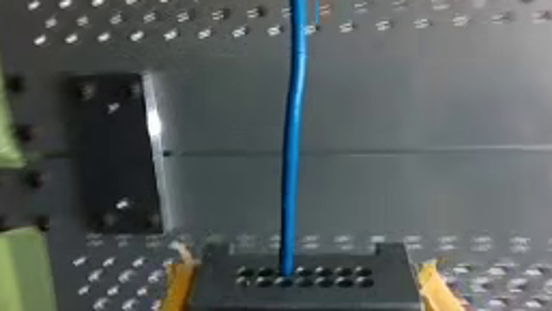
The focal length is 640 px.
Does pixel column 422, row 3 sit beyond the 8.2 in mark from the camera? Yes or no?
yes

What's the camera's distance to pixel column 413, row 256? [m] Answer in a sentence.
The z-distance from the camera to pixel column 413, row 256 is 0.375 m.

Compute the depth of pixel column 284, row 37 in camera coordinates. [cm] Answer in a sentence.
Relative to the camera, pixel column 284, row 37 sits at a depth of 36.2 cm.

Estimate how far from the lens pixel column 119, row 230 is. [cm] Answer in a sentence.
Pixel column 119, row 230 sits 40.2 cm from the camera.

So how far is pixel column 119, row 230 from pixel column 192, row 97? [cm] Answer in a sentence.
As the crow flies, pixel column 119, row 230 to pixel column 192, row 97 is 9.6 cm.

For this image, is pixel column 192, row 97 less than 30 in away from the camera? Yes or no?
yes

